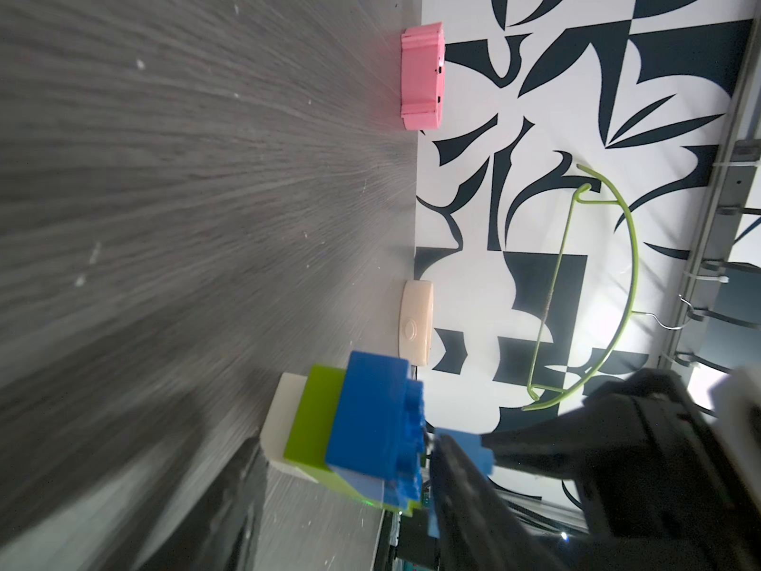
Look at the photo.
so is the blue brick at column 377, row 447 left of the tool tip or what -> No
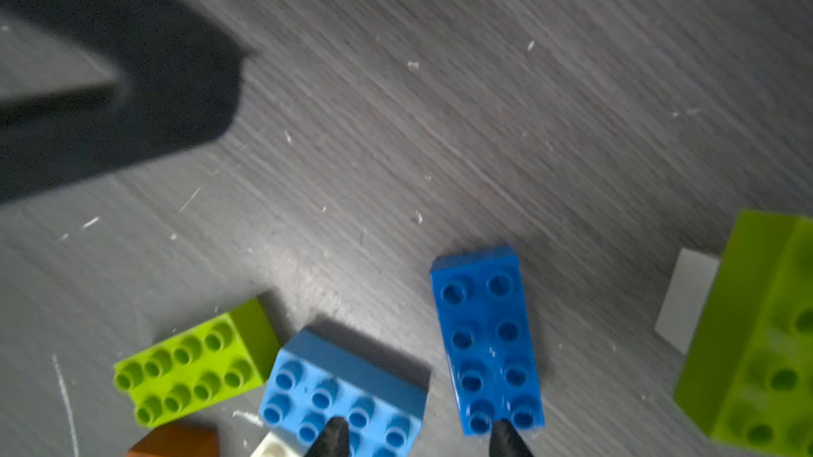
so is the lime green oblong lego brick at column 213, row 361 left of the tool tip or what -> Yes
